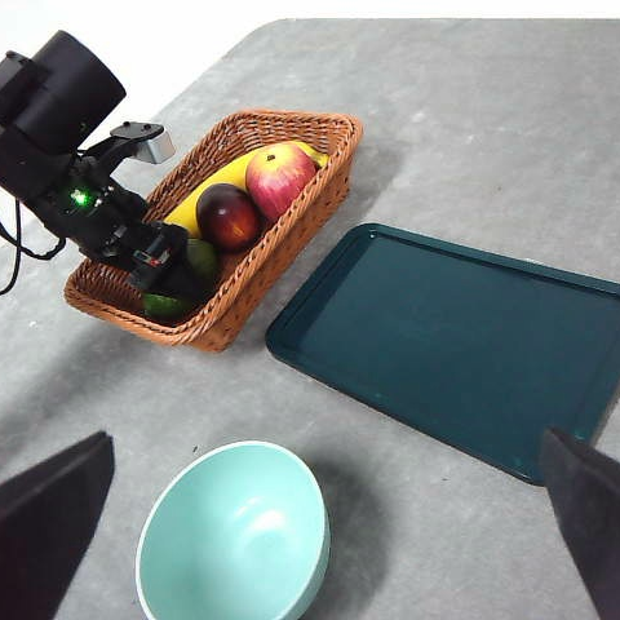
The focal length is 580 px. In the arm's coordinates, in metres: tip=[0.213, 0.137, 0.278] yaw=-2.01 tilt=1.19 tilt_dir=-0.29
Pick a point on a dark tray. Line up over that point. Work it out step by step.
Dark tray: pixel (459, 336)
Going straight down, the gripper lands: below the picture
Error right in the picture ≈ 0.018 m
Error up in the picture ≈ 0.233 m
Picture right, in the arm's axes = (cos(yaw), sin(yaw)) = (cos(-2.01), sin(-2.01)) = (-0.425, -0.905)
Picture up, in the arm's axes = (-sin(yaw), cos(yaw)) = (0.905, -0.425)
Move = error right × picture right + error up × picture up = 0.018 × (-0.425, -0.905) + 0.233 × (0.905, -0.425) = (0.203, -0.115) m
New position = tip + move = (0.213, 0.137) + (0.203, -0.115) = (0.416, 0.022) m
Length of the move = √(0.203² + (-0.115)²) = 0.233 m
Lined up already (within 0.02 m)? 0.233 ≥ 0.02, so no
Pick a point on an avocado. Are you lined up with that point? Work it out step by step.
Avocado: pixel (202, 258)
Going straight down, the gripper lands: below the picture
Error right in the picture ≈ -0.185 m
Error up in the picture ≈ 0.337 m
Picture right, in the arm's axes = (cos(yaw), sin(yaw)) = (cos(-2.01), sin(-2.01)) = (-0.425, -0.905)
Picture up, in the arm's axes = (-sin(yaw), cos(yaw)) = (0.905, -0.425)
Move = error right × picture right + error up × picture up = -0.185 × (-0.425, -0.905) + 0.337 × (0.905, -0.425) = (0.384, 0.024) m
New position = tip + move = (0.213, 0.137) + (0.384, 0.024) = (0.597, 0.161) m
Length of the move = √(0.384² + 0.024²) = 0.385 m
Lined up (within 0.02 m)? 0.385 ≥ 0.02, so no
